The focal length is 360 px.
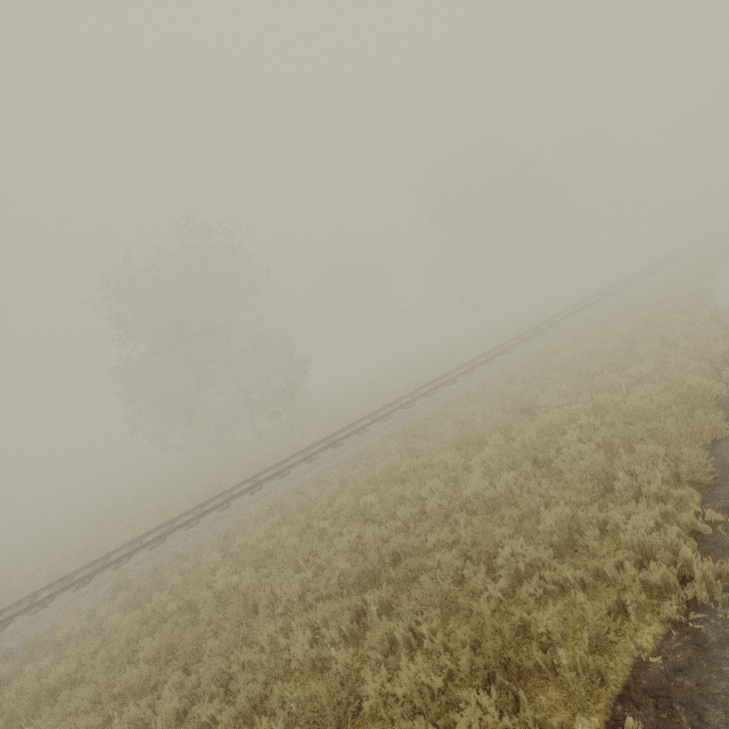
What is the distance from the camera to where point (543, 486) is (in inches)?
278

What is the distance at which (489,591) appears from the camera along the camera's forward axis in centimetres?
525

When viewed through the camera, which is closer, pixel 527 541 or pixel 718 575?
pixel 718 575

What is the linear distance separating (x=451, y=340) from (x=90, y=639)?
3278 centimetres

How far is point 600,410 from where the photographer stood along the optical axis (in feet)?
29.9

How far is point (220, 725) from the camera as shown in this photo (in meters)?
5.29

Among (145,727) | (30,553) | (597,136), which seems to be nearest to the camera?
(145,727)

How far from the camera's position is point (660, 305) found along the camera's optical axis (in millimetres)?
15359

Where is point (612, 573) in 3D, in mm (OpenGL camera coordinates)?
(3191, -2692, -4695)

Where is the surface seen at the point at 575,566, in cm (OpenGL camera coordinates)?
(307, -294, -530)

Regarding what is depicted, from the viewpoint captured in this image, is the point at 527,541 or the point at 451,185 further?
the point at 451,185

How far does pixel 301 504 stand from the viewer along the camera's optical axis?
38.7 ft

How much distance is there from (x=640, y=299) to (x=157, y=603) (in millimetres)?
23418

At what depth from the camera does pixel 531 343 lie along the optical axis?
18.4m

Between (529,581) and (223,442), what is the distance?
102ft

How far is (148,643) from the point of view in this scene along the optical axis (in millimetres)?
7148

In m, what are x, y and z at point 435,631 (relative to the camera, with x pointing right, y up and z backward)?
(1.01, -3.80, -5.18)

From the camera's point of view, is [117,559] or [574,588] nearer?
[574,588]

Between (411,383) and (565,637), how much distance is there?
1850cm

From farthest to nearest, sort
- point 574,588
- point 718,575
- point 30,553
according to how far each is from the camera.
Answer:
point 30,553, point 574,588, point 718,575
